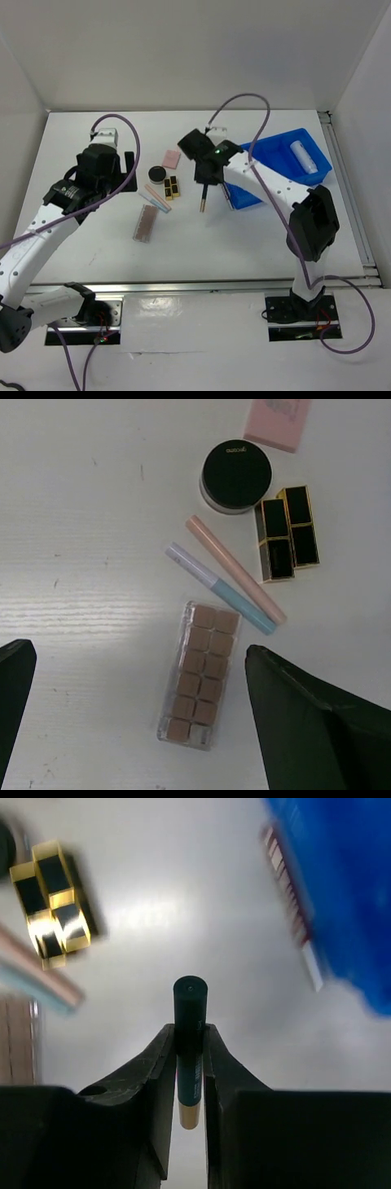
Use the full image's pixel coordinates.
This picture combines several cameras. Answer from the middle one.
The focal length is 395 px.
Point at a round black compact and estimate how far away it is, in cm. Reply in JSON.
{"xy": [235, 475], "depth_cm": 35.1}
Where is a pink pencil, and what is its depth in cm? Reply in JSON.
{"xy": [233, 568], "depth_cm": 36.8}
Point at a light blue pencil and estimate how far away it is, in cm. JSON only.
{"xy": [218, 587], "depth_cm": 36.4}
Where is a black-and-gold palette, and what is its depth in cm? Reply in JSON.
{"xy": [285, 540], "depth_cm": 35.5}
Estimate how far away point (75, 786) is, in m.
0.356
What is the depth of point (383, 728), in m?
0.071
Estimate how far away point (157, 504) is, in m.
0.374
